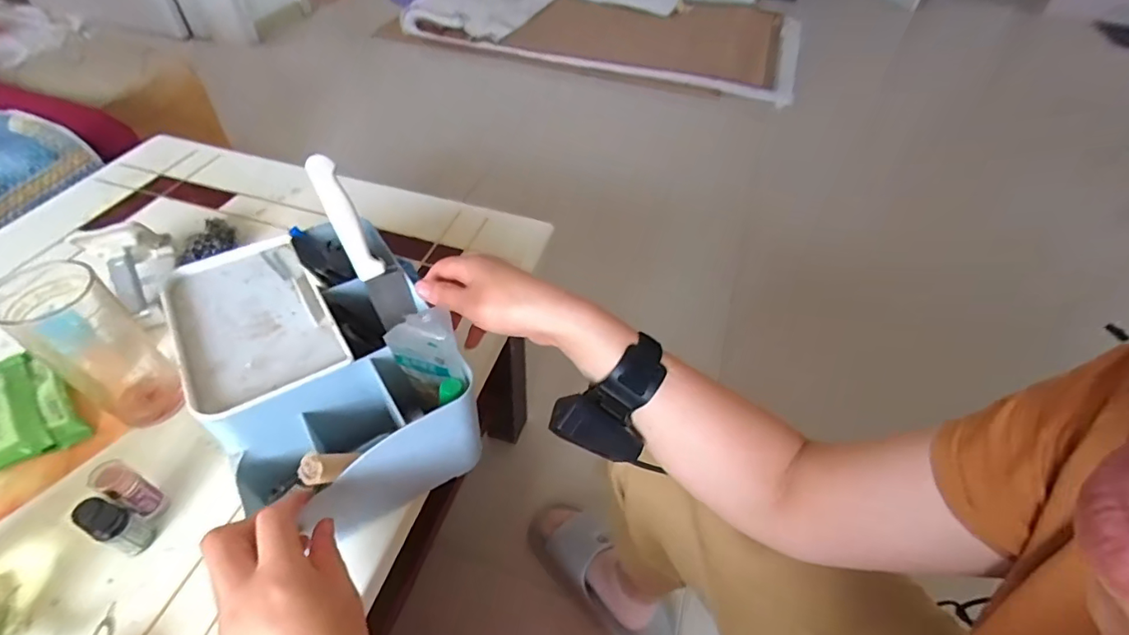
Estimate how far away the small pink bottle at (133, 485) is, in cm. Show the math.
Edge pixels: (94, 468), (166, 508)
Physical size ≈ 6.3 cm
Size in the image = √((166 − 94)² + (508 − 468)²) = 82 px
Focal length ≈ 520 px
Distance = focal length × physical size / size in the image = 520 × 6.3 / 82 = 40.0 cm
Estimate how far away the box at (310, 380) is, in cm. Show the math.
Edge pixels: (242, 246), (384, 515)
Physical size ≈ 26.1 cm
Size in the image = √((384 − 242)² + (515 − 246)²) = 304 px
Distance = focal length × physical size / size in the image = 520 × 26.1 / 304 = 44.6 cm
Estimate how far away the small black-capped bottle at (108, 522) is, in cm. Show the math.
Edge pixels: (74, 508), (152, 543)
Physical size ≈ 6.3 cm
Size in the image = √((152 − 74)² + (543 − 508)²) = 85 px
Distance = focal length × physical size / size in the image = 520 × 6.3 / 85 = 38.5 cm
